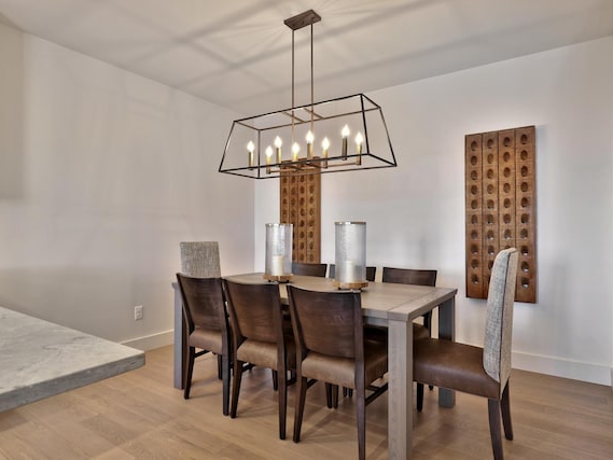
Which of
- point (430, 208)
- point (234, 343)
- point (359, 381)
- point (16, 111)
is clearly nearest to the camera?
point (359, 381)

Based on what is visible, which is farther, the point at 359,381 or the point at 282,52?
the point at 282,52

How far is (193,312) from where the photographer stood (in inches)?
102

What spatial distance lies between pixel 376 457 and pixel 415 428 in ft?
1.32

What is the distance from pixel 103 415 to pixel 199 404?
1.84 feet

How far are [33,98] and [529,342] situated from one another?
4308 mm

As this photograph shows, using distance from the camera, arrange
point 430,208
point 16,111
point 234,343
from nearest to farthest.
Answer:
point 234,343 < point 16,111 < point 430,208

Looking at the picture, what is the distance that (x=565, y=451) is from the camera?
1.99m

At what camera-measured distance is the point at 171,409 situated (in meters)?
2.46

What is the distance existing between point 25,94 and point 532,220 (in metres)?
4.01

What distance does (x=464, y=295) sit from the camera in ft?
11.4

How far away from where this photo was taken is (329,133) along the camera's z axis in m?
4.33

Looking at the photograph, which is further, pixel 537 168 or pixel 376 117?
pixel 376 117

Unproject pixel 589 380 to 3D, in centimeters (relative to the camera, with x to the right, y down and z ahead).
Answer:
(212, 113, 293)

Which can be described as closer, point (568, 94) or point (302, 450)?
point (302, 450)

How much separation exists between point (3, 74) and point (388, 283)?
314 centimetres

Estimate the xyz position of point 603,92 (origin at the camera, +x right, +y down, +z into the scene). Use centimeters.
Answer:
(221, -103, 292)

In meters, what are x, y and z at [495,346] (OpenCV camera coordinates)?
(0.87, 0.54, 1.82)

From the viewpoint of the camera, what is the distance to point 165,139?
12.7ft

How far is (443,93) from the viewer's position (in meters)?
3.59

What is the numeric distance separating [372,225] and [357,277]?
62.6 inches

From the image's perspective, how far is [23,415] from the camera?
2.37m

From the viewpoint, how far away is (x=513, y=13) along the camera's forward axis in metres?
2.58
